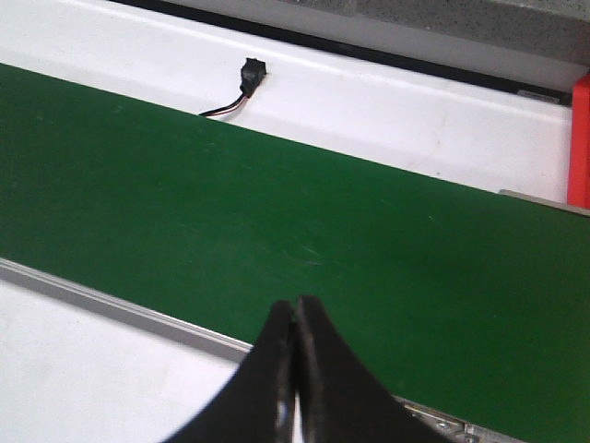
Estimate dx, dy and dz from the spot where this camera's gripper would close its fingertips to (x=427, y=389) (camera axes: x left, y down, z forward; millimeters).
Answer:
(-68, 62, 123)

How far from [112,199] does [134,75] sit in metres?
0.202

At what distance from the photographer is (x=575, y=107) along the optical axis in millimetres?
391

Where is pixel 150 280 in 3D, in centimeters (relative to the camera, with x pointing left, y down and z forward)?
(9.0, 4.2, 27.6)

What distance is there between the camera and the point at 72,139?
0.332 m

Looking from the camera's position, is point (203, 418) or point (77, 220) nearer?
point (203, 418)

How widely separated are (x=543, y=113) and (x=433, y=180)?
0.633 feet

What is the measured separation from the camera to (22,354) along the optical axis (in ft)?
1.060

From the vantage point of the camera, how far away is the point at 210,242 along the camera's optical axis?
0.289 m

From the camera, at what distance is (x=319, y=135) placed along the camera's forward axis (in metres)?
0.415

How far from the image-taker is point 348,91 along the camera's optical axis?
0.443m

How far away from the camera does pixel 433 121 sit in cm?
42.1

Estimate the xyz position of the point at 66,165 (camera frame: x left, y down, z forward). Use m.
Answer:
(0.163, -0.033, 0.321)

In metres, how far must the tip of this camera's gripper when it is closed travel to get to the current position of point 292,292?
0.154

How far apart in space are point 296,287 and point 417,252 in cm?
7.8

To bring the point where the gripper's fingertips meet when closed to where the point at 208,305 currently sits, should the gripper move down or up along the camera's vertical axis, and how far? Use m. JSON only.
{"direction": "down", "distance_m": 0.024}

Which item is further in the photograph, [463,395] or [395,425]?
[463,395]

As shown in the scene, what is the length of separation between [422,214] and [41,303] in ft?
0.938

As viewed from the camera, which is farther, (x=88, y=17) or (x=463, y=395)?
(x=88, y=17)

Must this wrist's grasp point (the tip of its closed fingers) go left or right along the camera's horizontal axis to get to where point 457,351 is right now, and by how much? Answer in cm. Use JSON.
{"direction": "right", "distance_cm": 8.7}

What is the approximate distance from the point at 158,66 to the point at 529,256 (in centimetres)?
38.1

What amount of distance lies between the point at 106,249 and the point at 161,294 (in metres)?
0.050

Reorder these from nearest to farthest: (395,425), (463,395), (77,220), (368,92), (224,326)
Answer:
1. (395,425)
2. (463,395)
3. (224,326)
4. (77,220)
5. (368,92)

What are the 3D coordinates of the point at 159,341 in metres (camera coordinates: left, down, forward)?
(0.100, 0.093, 0.325)

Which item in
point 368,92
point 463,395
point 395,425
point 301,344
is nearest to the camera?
point 395,425

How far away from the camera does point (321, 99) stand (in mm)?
438

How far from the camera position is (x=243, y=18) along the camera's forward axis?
49.6cm
